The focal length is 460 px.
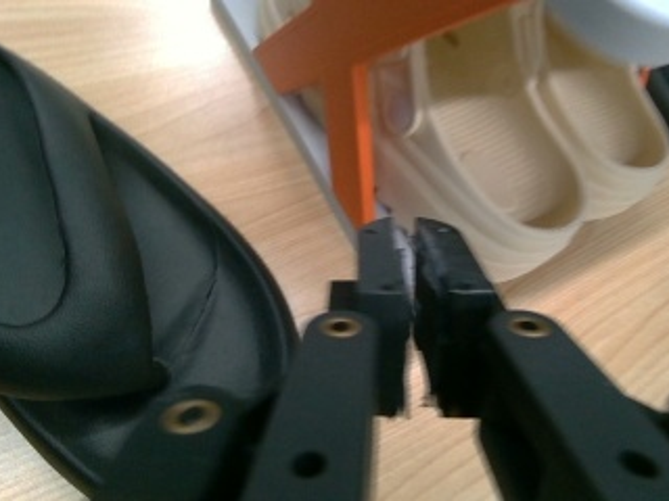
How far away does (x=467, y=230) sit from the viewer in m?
0.210

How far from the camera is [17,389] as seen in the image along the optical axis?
0.148 metres

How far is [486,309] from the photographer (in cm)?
7.7

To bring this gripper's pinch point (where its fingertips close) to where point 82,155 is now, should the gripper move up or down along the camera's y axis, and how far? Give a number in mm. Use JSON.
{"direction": "up", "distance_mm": 38}

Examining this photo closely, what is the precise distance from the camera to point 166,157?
251mm

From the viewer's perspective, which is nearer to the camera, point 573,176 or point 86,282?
point 86,282

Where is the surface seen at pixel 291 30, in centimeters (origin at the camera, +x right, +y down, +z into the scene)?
(-2.1, -11.1, 22.9)

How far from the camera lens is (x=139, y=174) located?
0.720 feet

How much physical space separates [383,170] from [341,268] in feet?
0.185

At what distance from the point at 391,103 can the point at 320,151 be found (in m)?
0.061

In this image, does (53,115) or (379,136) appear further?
(379,136)

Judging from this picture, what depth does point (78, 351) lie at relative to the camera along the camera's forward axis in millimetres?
152

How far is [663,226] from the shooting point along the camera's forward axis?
316 mm

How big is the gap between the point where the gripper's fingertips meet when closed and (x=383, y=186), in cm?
13.6

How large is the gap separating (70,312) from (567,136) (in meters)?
0.246

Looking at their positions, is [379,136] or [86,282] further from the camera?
[379,136]

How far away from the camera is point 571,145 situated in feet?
0.791

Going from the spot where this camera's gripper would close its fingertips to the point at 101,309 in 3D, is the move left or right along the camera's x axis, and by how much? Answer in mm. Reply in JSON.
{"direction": "left", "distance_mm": 95}

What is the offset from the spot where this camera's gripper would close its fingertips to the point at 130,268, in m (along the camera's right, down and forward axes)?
(-0.090, 0.005, 0.059)

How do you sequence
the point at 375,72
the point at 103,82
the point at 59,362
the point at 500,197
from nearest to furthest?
1. the point at 59,362
2. the point at 375,72
3. the point at 500,197
4. the point at 103,82

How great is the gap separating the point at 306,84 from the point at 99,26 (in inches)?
5.63

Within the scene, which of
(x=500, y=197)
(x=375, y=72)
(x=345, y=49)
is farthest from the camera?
(x=500, y=197)

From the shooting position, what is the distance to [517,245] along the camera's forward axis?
0.206m

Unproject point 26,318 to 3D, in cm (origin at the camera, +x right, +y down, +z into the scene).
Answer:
(-9.7, 2.1, 14.8)

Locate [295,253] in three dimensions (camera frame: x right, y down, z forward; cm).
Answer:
(-2.0, 0.2, 24.2)

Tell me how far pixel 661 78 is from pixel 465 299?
405mm

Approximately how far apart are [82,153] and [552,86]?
234mm
